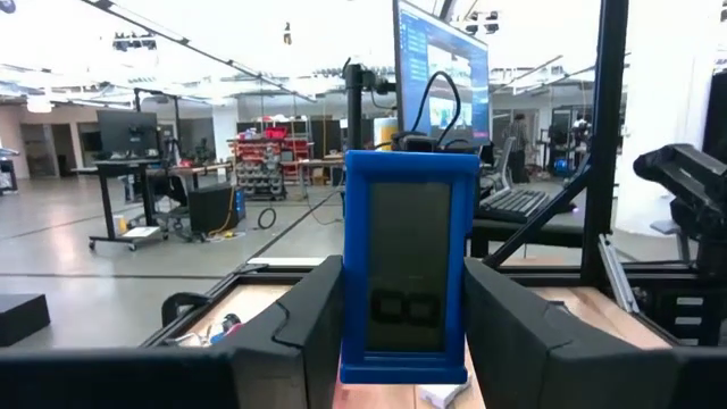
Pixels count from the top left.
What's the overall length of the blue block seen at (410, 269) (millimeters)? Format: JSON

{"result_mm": 61}

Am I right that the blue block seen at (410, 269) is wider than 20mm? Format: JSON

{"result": true}

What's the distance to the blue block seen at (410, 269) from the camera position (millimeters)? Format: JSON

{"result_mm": 98}

